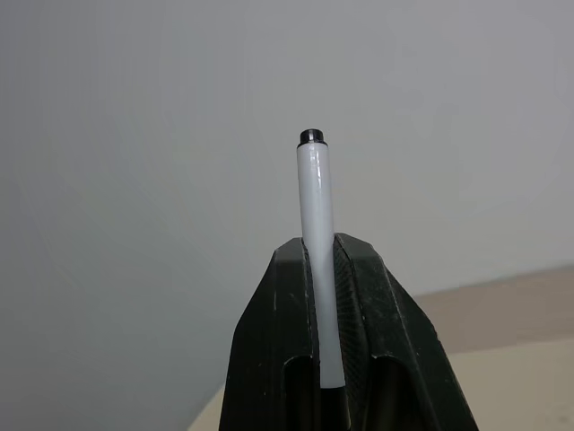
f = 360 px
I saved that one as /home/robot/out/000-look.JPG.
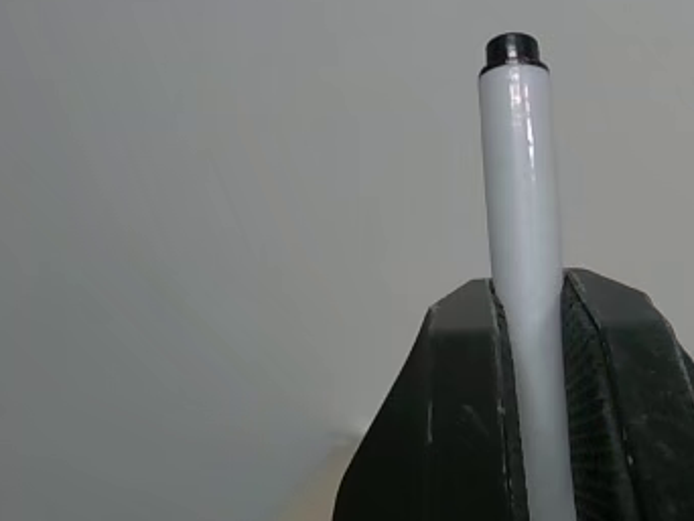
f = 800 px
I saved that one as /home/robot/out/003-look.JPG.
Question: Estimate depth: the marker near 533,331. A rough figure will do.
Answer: approximately 9 cm

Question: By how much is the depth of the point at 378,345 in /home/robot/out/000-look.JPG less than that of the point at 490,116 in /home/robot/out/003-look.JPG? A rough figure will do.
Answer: 4 cm

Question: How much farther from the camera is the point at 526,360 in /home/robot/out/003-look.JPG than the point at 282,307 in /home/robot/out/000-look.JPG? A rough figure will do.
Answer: 2 cm

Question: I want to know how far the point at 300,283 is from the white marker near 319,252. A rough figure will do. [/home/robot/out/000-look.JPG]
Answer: approximately 2 cm

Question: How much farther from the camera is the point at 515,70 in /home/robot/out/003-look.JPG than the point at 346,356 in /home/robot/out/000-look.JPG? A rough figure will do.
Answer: 3 cm

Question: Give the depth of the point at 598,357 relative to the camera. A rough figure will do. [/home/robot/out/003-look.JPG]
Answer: approximately 7 cm

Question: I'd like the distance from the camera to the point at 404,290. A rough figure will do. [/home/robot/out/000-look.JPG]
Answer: approximately 7 cm

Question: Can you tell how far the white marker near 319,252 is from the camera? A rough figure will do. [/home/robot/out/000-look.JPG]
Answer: approximately 9 cm

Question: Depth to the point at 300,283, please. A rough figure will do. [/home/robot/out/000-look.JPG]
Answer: approximately 7 cm

